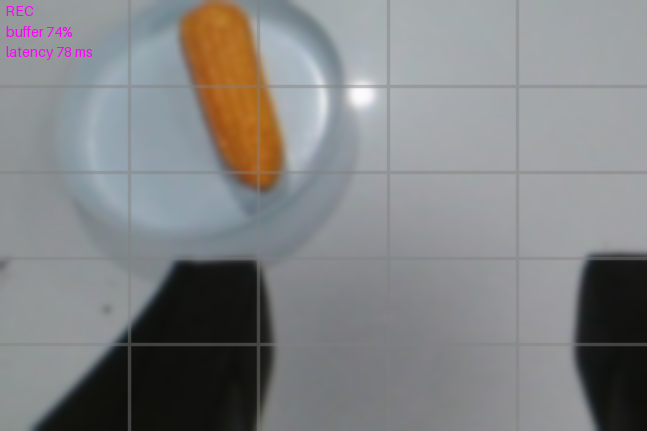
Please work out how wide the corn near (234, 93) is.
around 4.1 centimeters
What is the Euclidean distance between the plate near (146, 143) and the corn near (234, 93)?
around 7.8 centimeters
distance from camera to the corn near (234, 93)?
around 45.8 centimeters
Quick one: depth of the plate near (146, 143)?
around 49.2 centimeters
